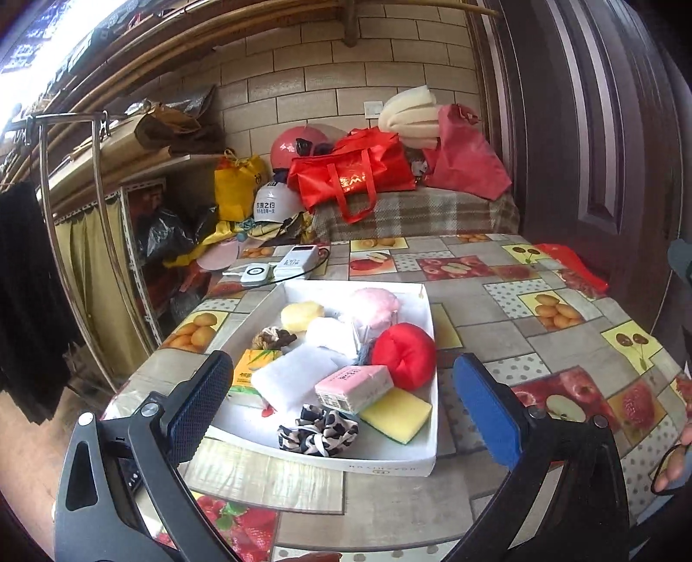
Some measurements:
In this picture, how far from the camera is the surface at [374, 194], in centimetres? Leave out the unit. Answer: 78.2
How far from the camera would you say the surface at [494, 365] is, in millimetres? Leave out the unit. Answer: 290
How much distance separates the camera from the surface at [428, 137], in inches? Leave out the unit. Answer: 32.7
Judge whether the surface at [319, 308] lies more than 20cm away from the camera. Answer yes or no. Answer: Yes
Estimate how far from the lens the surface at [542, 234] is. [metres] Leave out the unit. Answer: 0.798
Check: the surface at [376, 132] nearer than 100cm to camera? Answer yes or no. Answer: Yes
